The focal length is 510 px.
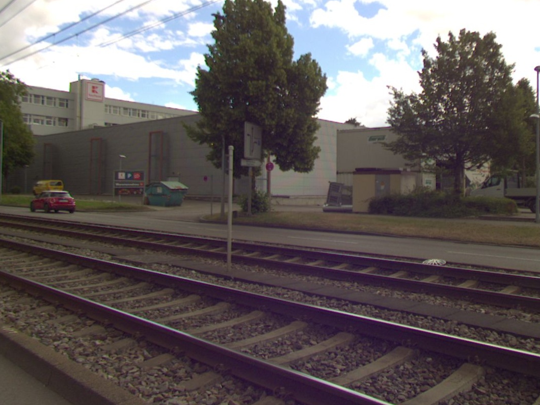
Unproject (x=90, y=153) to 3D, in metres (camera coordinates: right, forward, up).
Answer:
(-24.36, 73.86, 6.67)

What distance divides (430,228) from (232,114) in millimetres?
11228

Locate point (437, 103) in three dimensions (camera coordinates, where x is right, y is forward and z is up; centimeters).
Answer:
(768, 2229, 439)

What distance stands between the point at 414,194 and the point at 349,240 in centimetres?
1300

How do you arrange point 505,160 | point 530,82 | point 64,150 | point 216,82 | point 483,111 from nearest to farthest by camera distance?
point 483,111 < point 505,160 < point 216,82 < point 530,82 < point 64,150

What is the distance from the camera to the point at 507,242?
591 inches

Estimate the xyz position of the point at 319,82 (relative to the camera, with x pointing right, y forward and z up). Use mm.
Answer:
(2616, 26238, 6091)

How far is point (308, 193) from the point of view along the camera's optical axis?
189 feet

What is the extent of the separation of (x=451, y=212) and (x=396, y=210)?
3.19 metres

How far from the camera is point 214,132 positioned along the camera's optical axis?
27567 mm

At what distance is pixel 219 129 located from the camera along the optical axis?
2532 cm

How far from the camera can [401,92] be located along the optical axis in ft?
80.1

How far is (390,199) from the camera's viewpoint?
86.0 feet

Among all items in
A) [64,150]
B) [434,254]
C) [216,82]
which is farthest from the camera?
[64,150]

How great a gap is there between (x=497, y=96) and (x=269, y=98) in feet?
34.9

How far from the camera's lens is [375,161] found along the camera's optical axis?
31609mm

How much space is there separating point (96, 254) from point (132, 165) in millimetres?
57653

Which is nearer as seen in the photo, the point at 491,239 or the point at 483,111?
the point at 491,239

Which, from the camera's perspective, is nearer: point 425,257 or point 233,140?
point 425,257

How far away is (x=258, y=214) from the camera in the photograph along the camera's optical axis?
27021 millimetres

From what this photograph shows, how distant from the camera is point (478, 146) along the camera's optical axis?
22503 mm

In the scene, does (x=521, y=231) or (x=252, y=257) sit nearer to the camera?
(x=252, y=257)

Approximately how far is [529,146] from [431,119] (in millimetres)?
4488
